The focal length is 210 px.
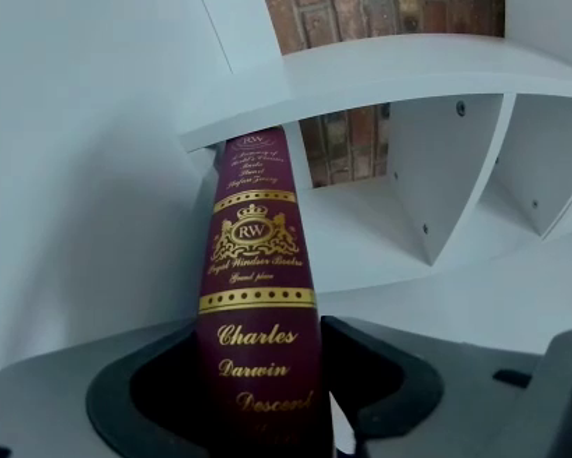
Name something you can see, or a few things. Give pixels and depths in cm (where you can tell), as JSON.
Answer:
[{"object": "book", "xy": [251, 282], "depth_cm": 7.4}, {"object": "white shelf board", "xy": [409, 73]}]

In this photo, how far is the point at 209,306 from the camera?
0.074 meters

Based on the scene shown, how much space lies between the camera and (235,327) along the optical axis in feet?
0.219

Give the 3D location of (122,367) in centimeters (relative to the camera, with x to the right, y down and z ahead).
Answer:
(-4.4, 3.9, 4.2)

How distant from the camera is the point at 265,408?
5.5 cm

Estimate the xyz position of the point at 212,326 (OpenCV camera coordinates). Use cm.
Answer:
(-2.6, 3.5, 6.9)

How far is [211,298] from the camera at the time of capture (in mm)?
75

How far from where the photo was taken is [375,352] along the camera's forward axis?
2.27 inches

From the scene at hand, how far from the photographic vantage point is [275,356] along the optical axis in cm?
6.3

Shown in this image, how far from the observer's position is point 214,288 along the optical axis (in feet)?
0.252

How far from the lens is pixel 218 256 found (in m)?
0.084
